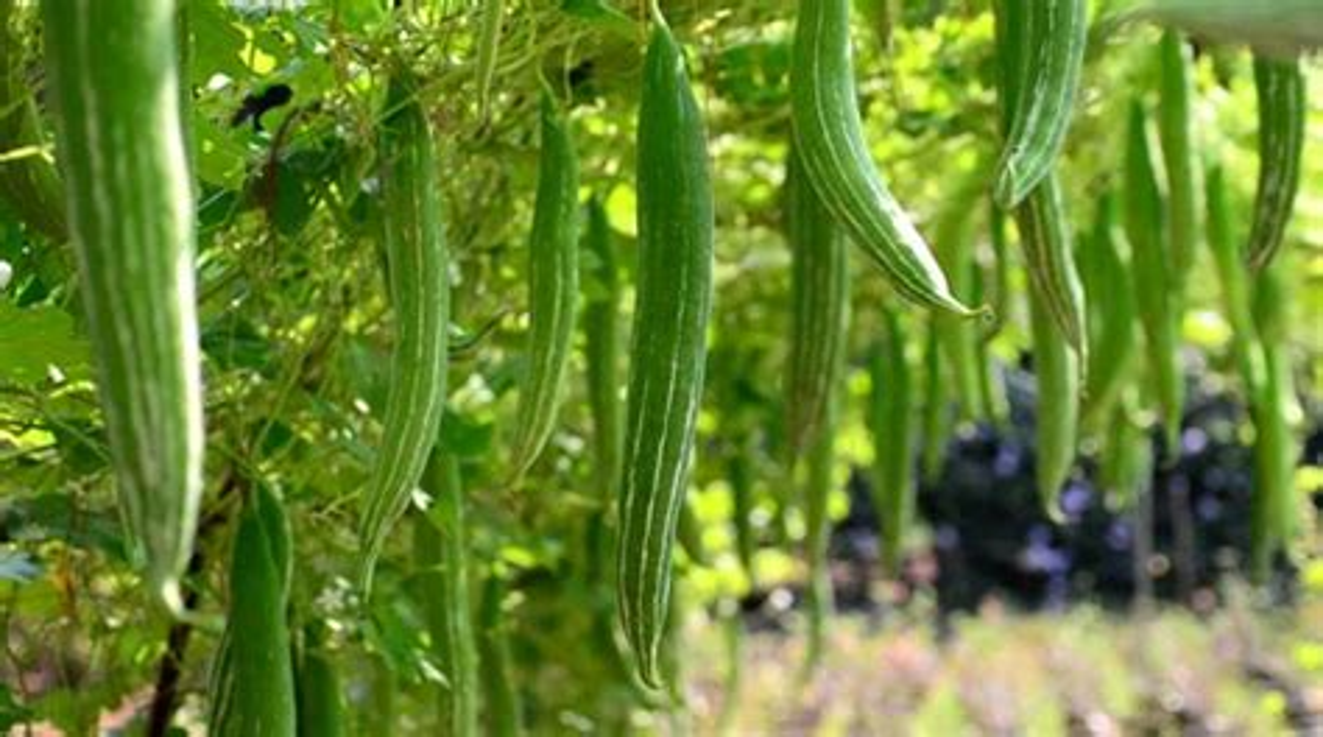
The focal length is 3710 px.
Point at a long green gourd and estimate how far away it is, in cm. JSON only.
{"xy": [662, 344], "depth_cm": 222.6}
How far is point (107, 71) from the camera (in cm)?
177.1
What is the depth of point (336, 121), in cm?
275.7
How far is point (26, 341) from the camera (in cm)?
247.8
